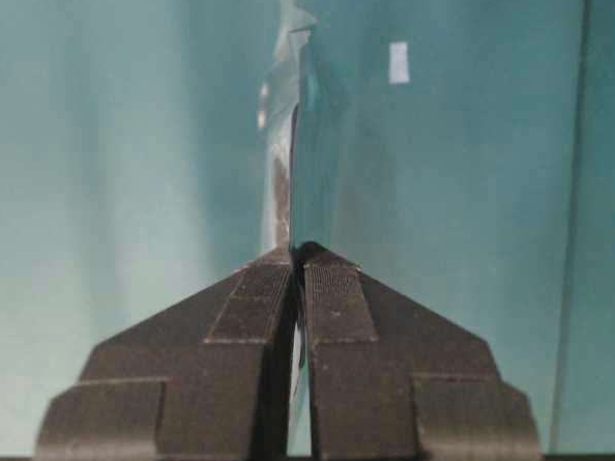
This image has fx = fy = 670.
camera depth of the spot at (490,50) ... 31.0 centimetres.
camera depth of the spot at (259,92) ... 31.4 centimetres.
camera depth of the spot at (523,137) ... 32.6 centimetres.
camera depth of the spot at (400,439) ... 7.7 centimetres.
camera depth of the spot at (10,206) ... 33.0 centimetres.
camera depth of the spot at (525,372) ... 37.3 centimetres.
